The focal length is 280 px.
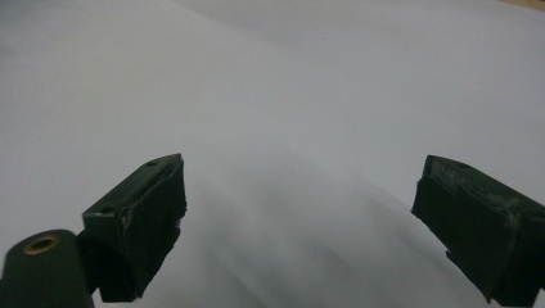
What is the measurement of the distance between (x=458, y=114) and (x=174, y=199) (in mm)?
188

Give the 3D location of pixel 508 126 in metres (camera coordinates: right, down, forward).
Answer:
(0.153, -0.018, 0.179)

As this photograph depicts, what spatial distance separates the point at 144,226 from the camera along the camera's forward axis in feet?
0.222

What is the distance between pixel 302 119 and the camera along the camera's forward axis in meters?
0.180

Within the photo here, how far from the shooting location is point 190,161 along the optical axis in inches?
6.24

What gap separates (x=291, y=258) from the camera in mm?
125

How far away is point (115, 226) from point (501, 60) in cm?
29.1

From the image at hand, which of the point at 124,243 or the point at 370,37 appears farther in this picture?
the point at 370,37

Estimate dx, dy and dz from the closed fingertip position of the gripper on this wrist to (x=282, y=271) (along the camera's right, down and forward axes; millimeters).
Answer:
(-4, 45, 9)

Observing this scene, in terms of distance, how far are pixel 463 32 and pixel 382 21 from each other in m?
0.073

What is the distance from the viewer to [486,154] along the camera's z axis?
0.164 m

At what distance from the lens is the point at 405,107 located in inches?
7.45

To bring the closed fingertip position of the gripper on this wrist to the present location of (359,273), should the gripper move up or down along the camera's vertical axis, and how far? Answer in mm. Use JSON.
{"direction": "down", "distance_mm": 46}

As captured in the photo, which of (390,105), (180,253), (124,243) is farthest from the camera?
(390,105)

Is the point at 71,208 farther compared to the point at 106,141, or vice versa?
the point at 106,141

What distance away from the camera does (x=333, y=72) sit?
0.214m

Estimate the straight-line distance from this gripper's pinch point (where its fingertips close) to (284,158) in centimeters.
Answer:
4.8

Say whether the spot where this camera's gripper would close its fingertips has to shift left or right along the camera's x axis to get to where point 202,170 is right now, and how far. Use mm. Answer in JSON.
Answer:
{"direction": "left", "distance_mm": 47}

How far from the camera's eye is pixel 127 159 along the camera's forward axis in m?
0.158

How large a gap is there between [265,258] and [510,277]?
0.283ft

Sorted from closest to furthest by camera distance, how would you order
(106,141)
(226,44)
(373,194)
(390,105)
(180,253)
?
(180,253)
(373,194)
(106,141)
(390,105)
(226,44)

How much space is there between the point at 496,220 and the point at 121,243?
0.085 m

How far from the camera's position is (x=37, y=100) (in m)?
0.188

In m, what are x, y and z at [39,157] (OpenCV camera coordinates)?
(-0.133, 0.002, 0.159)

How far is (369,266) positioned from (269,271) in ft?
0.145

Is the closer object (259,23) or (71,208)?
(71,208)

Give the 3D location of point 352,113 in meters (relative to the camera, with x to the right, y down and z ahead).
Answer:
(0.053, -0.026, 0.184)
